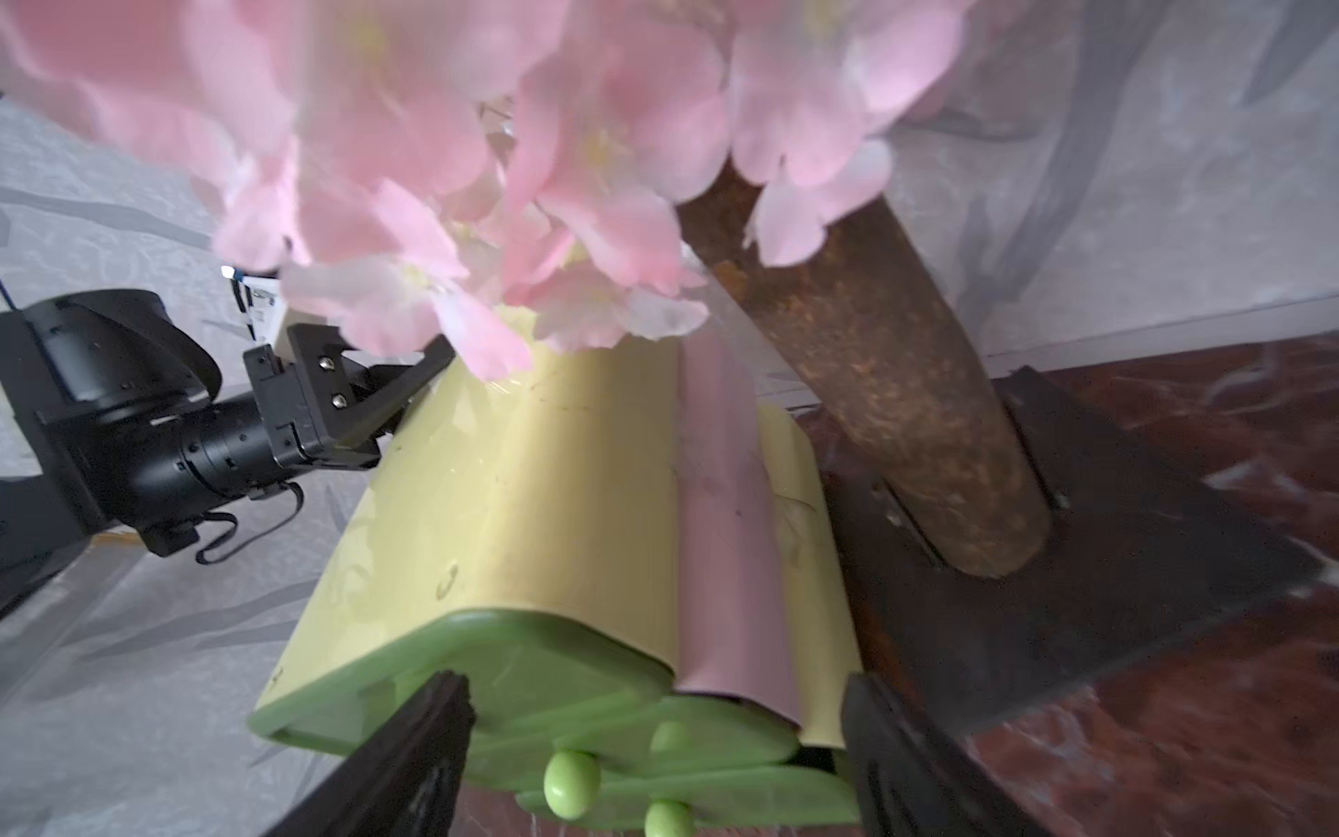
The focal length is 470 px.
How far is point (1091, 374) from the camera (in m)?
0.256
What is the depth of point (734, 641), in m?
0.160
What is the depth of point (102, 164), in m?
0.505
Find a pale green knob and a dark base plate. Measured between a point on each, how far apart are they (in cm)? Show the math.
Pale green knob: pixel (574, 768), depth ≈ 19.6 cm
Dark base plate: pixel (1155, 562), depth ≈ 19.4 cm
Offset in the image plane ≈ 25.4 cm
Depth offset = 19.6 - 19.4 = 0.2 cm
Total distance = √(offset in the image plane² + depth offset²) = √(25.4² + 0.2²) = 25.4 cm
